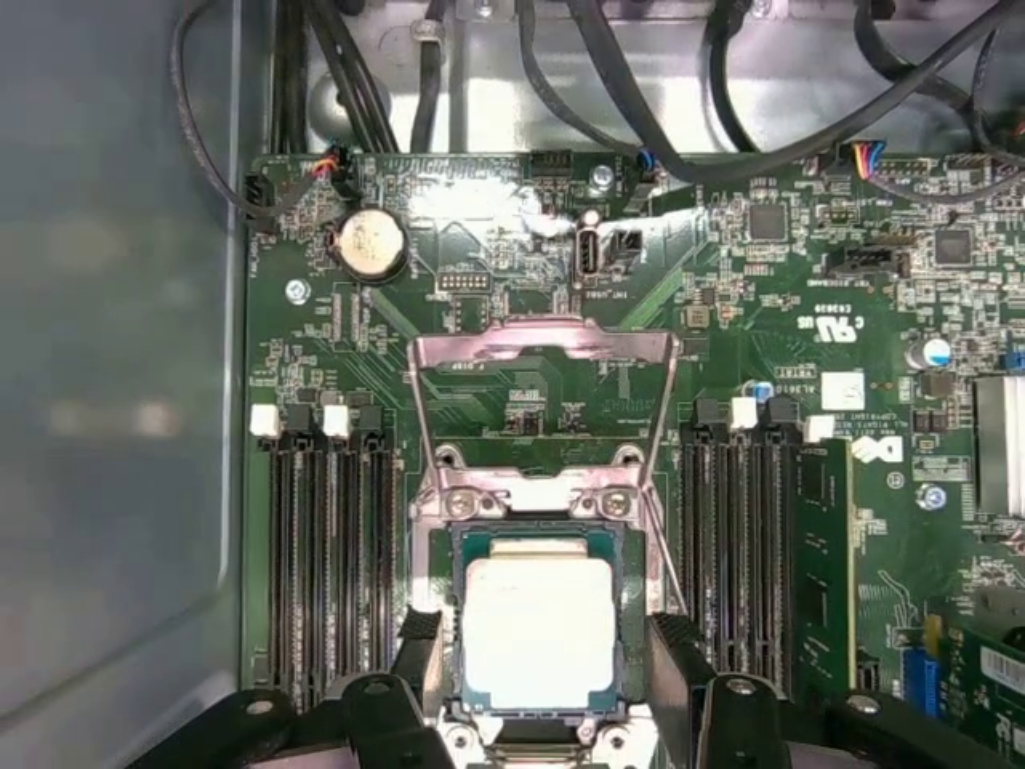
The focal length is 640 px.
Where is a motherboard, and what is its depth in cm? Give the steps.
Position in the image: (695, 401)
Opposite edges: (250, 436), (1006, 440)
Size in pixels = √((1006 - 250)² + (440 - 436)²) = 756 px
Physical size ≈ 22.2 cm
Depth = focal length · physical size / size in pixels = 640 · 22.2 / 756 = 18.8 cm
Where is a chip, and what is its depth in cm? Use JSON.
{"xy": [766, 225], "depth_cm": 19.7}
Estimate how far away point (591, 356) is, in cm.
19.7
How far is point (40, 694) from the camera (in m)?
0.115
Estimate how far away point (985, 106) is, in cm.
21.1
